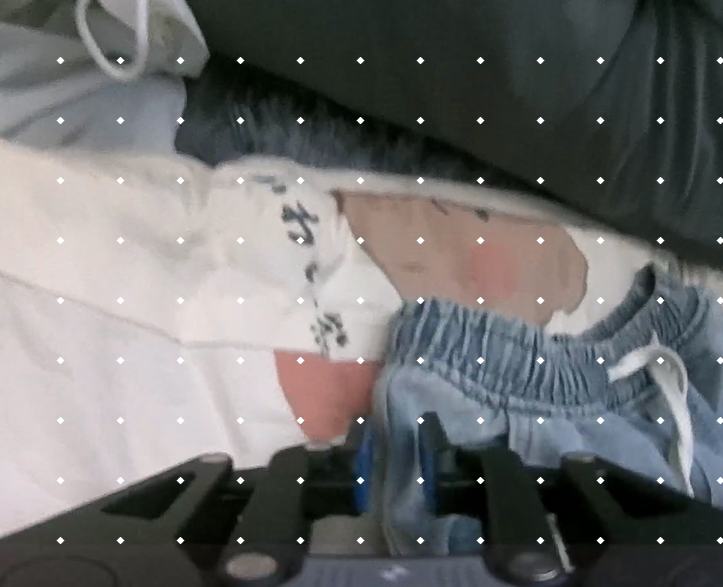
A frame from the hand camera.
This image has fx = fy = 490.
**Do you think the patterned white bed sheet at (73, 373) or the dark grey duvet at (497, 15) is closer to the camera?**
The patterned white bed sheet is in front.

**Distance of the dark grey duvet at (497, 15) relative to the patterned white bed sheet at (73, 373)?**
Close to 0.243m.

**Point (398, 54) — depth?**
Depth: 0.230m.

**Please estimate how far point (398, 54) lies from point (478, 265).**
0.129m

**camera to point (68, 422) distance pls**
The camera is 0.134m from point (68, 422).

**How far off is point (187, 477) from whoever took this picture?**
About 0.090m.

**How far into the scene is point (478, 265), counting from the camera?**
It's roughly 0.281m from the lens.

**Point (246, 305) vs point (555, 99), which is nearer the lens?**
The nearer one is point (246, 305).

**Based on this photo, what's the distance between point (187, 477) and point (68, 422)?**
Best guess: 0.075m.

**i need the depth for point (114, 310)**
Somewhere near 0.155m.

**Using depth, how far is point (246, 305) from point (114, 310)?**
Approximately 0.058m.

